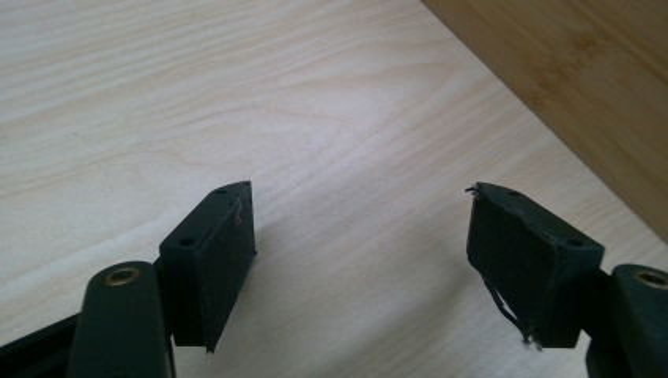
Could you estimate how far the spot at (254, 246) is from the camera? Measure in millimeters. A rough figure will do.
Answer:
101 millimetres
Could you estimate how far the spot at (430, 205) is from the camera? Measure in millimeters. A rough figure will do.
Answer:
116 millimetres
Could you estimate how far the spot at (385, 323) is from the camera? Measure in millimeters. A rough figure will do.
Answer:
98 millimetres
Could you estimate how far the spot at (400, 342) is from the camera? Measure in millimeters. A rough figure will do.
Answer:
96 millimetres
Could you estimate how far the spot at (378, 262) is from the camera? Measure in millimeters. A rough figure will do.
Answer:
106 millimetres
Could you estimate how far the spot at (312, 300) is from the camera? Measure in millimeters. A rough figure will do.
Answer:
100 millimetres
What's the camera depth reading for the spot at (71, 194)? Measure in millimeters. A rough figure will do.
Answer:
110 millimetres
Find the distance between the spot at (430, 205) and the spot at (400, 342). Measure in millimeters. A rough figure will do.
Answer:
45 millimetres
